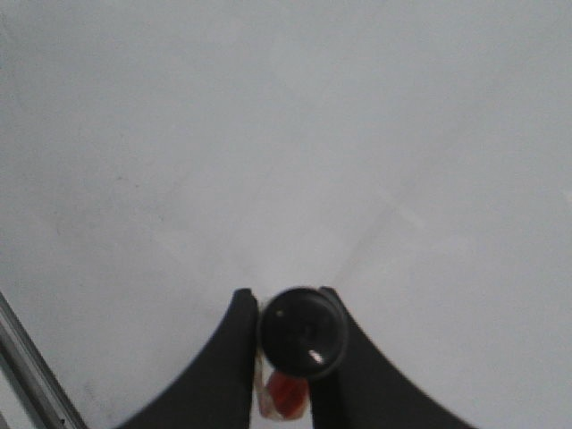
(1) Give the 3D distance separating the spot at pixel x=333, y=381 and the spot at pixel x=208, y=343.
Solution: 2.5 cm
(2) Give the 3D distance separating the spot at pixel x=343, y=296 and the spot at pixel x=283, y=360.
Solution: 14.5 cm
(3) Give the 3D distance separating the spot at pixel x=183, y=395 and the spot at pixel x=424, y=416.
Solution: 3.7 cm
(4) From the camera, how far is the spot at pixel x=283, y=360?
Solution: 7.4 cm
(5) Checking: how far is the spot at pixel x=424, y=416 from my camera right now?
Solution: 6.3 cm
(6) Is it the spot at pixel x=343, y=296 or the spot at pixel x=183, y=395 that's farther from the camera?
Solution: The spot at pixel x=343, y=296
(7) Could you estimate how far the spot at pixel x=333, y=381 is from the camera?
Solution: 7.8 cm
